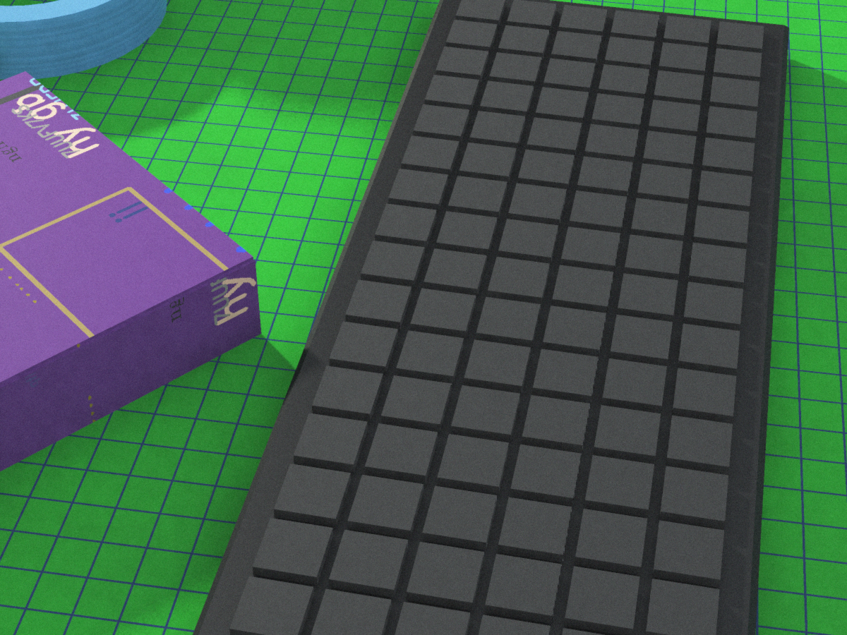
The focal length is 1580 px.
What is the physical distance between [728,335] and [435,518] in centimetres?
10.8

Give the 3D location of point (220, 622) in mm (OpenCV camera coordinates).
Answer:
(-48, 72, 372)

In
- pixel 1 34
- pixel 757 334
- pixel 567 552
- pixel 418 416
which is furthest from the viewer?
pixel 1 34

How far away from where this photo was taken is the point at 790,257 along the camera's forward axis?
0.50m

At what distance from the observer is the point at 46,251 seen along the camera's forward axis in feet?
1.49

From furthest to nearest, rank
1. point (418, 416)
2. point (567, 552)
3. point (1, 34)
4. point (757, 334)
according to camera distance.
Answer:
point (1, 34), point (757, 334), point (418, 416), point (567, 552)

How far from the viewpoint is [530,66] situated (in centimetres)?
55.1

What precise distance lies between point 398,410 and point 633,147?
0.474 feet

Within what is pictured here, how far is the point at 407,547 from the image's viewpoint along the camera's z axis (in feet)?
1.27

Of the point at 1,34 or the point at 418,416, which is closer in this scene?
the point at 418,416

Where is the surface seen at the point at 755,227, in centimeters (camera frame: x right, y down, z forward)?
(10.3, -2.8, 48.8)

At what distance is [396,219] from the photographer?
1.590 ft

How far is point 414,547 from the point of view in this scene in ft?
1.28

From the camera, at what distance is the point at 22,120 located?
1.652 ft

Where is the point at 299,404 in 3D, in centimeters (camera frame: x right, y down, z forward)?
(-3.4, 2.4, 42.7)

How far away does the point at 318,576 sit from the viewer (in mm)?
381

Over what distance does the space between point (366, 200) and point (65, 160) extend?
0.308 feet

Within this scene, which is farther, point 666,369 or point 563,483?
point 666,369

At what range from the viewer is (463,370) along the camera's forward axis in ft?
1.44

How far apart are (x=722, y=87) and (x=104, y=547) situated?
26.8 centimetres

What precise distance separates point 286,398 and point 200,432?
28mm

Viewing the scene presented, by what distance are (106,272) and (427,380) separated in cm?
9.7

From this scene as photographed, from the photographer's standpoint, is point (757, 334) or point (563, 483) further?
point (757, 334)
